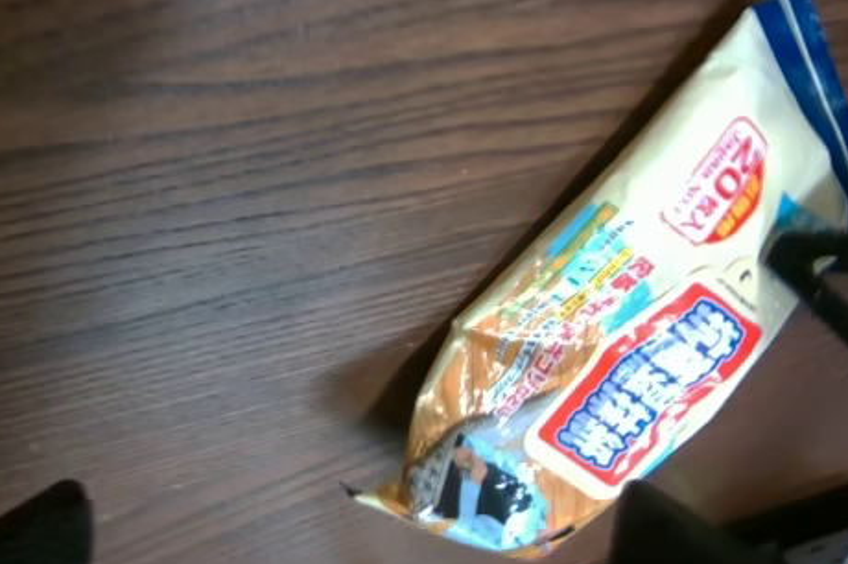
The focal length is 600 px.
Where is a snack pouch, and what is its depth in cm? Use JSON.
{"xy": [611, 338], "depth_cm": 22.4}
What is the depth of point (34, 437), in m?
0.211
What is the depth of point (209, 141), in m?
0.166
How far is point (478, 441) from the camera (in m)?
0.226
